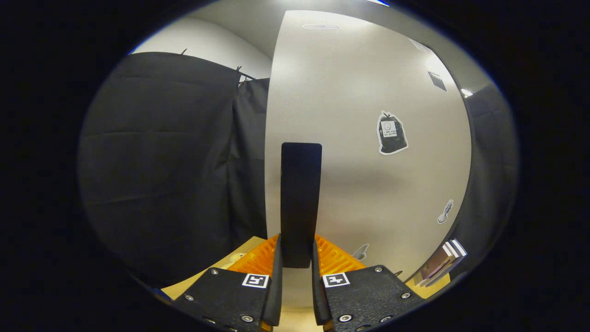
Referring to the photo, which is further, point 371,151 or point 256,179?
point 256,179

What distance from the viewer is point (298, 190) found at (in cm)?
12.4

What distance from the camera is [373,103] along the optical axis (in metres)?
0.14

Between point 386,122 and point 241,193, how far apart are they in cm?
107.9

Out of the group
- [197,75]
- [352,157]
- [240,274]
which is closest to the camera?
[240,274]

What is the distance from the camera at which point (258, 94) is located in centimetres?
110.6

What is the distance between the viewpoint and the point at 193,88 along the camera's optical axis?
2.423ft

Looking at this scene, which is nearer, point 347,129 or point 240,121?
point 347,129

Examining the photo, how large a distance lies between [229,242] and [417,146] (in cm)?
135.7

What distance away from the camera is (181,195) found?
764 millimetres

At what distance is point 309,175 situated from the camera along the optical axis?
4.79 inches

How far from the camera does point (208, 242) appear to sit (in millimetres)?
895

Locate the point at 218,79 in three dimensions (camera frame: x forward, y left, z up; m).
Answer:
(0.917, 0.687, 0.907)

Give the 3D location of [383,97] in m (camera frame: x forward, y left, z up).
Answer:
(0.138, -0.101, 0.103)

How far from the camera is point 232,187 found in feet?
3.49

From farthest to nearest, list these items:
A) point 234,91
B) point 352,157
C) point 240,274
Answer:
point 234,91
point 352,157
point 240,274

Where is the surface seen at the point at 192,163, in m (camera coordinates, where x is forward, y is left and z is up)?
(0.846, 0.727, 0.071)

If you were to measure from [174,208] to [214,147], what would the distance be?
0.58 m

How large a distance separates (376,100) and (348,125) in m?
0.05

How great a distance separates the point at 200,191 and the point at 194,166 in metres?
0.20

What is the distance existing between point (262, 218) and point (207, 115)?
0.98m

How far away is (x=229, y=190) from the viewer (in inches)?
42.09

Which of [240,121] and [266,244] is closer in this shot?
[266,244]
